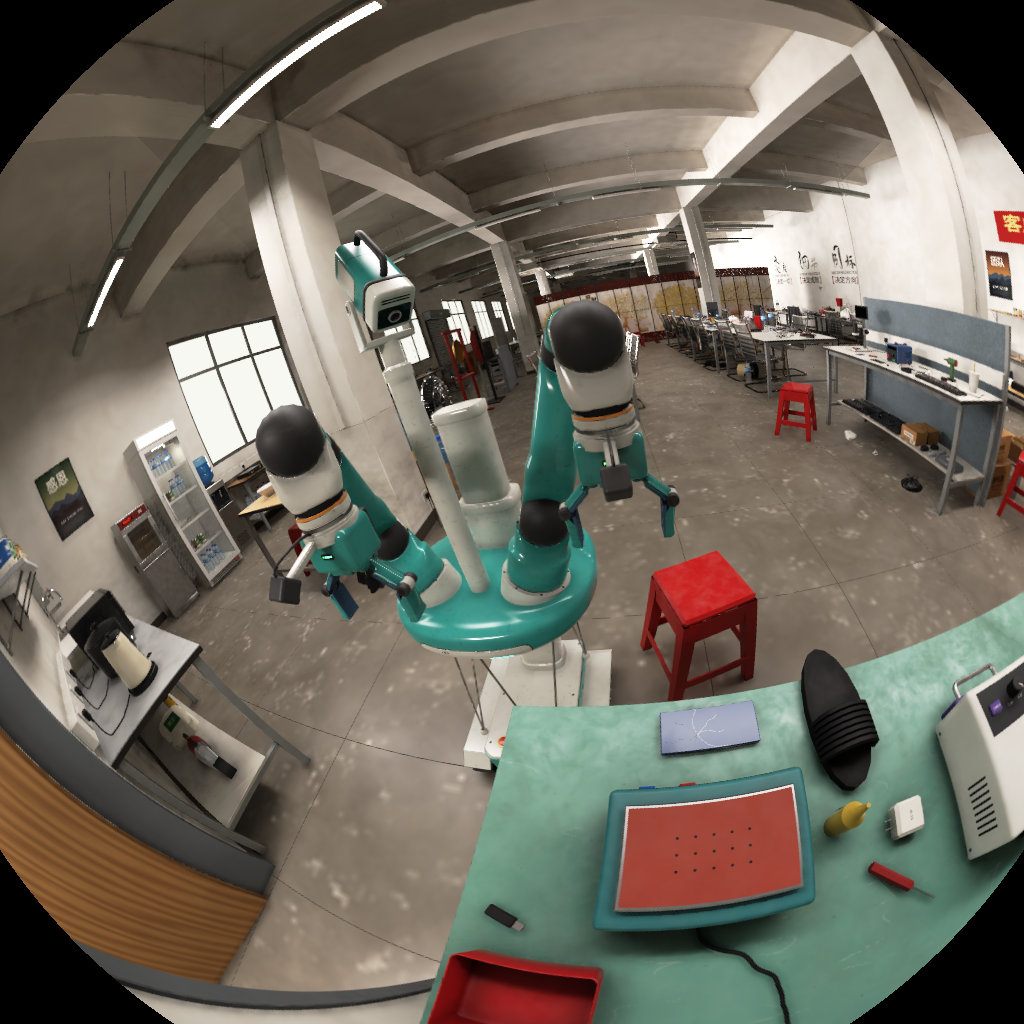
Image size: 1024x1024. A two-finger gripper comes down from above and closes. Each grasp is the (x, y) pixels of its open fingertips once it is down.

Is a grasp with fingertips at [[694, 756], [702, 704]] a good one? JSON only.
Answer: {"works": true}

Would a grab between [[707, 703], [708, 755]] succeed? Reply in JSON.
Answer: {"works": true}

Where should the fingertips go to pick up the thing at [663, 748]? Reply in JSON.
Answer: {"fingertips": [[706, 703], [712, 754]]}

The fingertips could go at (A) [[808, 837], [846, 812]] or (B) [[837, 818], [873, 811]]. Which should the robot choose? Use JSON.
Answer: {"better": "B", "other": "misses"}

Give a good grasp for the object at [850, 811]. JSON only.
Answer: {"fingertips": [[850, 797], [860, 829]]}

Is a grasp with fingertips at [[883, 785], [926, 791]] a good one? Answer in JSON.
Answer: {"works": false, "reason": "misses"}

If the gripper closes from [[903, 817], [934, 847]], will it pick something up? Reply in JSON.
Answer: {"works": false, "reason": "finger_hits_object"}

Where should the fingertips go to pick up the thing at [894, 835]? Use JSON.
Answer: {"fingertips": [[887, 802], [916, 837]]}

